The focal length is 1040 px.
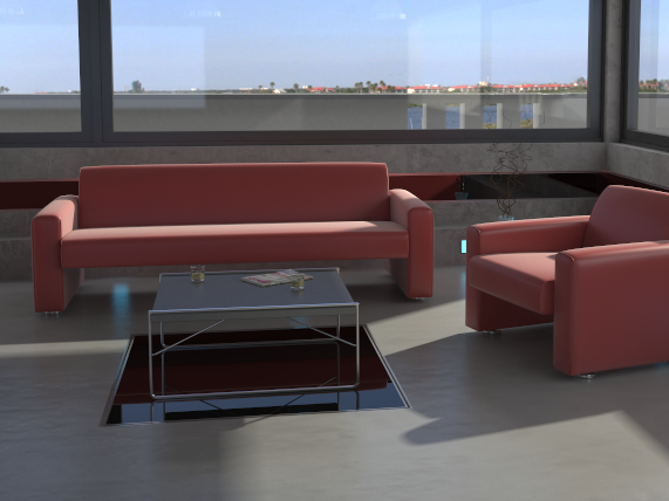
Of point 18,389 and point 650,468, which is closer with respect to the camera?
point 650,468

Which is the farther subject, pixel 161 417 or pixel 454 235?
pixel 454 235

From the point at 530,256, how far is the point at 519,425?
1.49m

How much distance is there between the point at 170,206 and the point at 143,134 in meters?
1.11

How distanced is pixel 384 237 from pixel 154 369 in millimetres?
1922

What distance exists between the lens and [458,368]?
561cm

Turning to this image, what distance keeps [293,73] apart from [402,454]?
4.76 meters

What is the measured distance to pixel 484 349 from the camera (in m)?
5.95

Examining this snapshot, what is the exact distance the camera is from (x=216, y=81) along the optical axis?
846 centimetres

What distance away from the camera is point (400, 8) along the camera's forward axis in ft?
27.9

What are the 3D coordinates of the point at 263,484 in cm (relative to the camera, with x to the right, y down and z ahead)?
(-27, 90, 414)

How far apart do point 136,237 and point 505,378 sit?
8.79 ft

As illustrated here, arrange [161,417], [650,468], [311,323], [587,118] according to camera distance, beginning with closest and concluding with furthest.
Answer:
[650,468]
[161,417]
[311,323]
[587,118]

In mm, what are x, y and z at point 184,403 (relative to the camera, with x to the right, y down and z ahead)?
(-712, 728, 5138)

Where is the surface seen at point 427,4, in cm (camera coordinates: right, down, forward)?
(77, -205, 852)

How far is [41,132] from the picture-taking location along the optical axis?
835 cm

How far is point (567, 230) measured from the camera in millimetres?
6299

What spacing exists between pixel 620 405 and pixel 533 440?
2.18 ft

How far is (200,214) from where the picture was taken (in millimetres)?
7592

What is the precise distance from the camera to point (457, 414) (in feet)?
16.0

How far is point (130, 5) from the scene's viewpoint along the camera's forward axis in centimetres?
829

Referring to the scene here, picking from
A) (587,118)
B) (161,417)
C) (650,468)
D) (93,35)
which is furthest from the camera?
(587,118)

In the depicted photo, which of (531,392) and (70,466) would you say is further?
(531,392)
